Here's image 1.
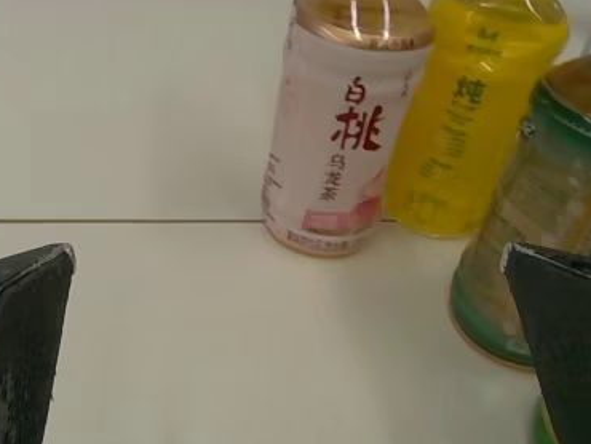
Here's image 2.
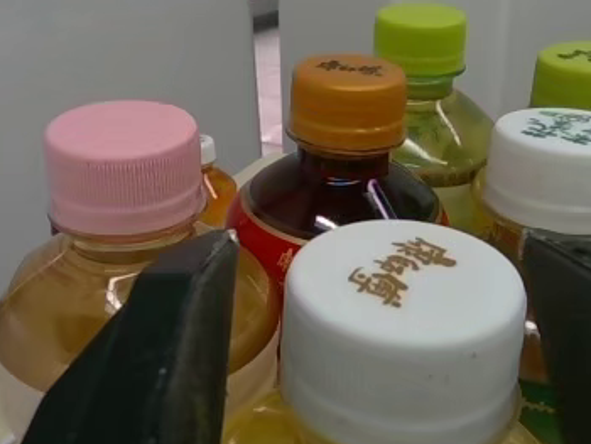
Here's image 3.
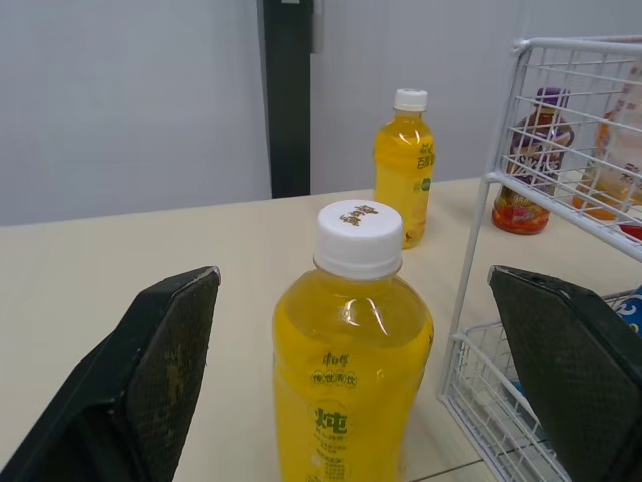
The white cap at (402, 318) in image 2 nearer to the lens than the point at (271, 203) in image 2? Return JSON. {"estimate": true}
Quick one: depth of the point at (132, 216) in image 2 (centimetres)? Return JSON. {"estimate_cm": 16.1}
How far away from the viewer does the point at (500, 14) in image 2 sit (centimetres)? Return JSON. {"estimate_cm": 93.0}
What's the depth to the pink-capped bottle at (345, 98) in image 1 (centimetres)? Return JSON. {"estimate_cm": 25.9}
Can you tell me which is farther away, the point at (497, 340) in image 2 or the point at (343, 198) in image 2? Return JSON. {"estimate": "point at (343, 198) in image 2"}
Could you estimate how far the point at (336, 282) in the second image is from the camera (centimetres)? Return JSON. {"estimate_cm": 8.5}
